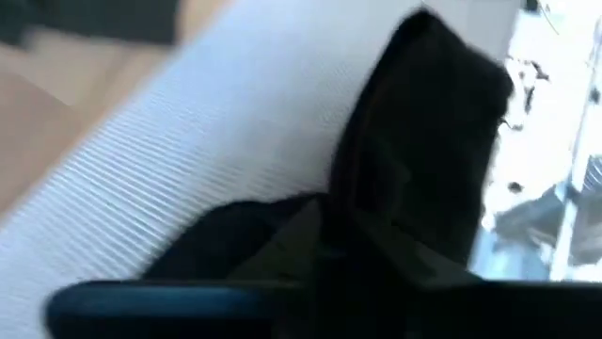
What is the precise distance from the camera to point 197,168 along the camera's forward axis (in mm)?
169

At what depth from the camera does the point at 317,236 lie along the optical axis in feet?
0.252

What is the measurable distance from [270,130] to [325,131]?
0.106 ft

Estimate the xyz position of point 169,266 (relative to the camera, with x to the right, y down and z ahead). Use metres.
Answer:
(-0.057, 0.042, 0.134)

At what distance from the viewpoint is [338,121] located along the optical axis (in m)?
0.171

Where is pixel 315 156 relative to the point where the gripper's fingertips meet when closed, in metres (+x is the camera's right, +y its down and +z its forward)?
(-0.003, -0.025, 0.049)

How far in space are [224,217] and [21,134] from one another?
0.413 ft

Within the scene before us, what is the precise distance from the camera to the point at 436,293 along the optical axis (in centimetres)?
4.5

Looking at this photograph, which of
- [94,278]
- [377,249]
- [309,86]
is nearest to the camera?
[377,249]

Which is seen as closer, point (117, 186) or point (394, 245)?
point (394, 245)

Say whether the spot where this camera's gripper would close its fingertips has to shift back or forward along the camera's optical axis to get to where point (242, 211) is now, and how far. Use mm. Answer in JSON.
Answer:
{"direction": "forward", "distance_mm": 37}

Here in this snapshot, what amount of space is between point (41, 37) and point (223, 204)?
13.2cm

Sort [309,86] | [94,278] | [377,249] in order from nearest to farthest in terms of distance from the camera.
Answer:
[377,249] → [94,278] → [309,86]

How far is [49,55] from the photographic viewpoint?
0.544ft

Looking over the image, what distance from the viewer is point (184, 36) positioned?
0.234 metres

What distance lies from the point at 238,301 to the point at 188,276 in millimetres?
107

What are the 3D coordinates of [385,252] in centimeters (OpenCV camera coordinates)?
(1.9, 1.8, 6.8)

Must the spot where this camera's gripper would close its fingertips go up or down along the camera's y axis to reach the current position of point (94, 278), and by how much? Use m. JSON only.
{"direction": "down", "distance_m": 0.031}

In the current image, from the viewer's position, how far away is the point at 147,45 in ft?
0.692

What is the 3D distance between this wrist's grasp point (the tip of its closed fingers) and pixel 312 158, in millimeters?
54

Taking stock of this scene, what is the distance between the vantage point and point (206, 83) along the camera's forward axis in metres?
0.215

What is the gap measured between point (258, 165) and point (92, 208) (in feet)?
0.305

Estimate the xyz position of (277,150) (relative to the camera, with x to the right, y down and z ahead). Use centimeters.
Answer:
(-1.3, -1.1, 16.6)

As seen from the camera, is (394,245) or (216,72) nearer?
(394,245)

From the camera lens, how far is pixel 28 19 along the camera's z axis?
0.153 meters

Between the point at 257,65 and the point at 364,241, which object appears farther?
the point at 257,65

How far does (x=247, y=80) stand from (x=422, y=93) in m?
0.113
